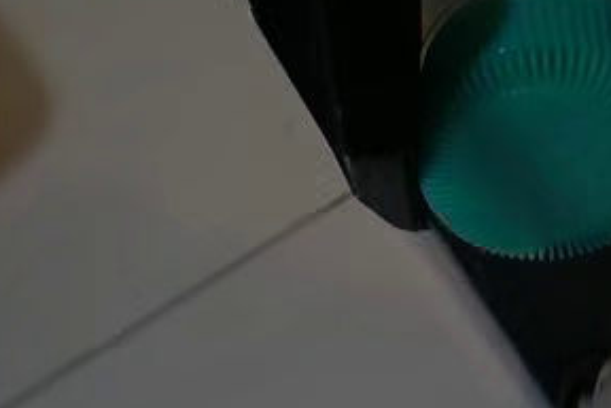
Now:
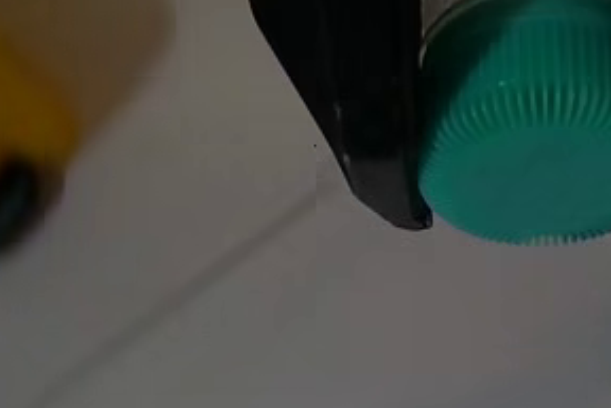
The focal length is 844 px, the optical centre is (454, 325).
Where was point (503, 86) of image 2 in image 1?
moved
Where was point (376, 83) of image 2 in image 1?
on the gripper
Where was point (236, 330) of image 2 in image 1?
out of view
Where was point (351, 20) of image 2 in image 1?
on the gripper
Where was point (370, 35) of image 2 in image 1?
on the gripper
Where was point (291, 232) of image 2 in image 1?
[144, 343]
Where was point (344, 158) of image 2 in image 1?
on the gripper
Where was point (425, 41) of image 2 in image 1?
on the gripper
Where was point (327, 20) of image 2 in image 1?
on the gripper
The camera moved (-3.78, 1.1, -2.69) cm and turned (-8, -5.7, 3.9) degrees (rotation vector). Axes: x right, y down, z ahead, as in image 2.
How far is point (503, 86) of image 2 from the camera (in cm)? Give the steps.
In image 1: it moved, so can't triangulate
Estimated depth ≈ 7.6 cm
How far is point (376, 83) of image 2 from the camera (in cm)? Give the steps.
In image 1: it moves with the camera, so can't triangulate
Estimated depth ≈ 7.3 cm
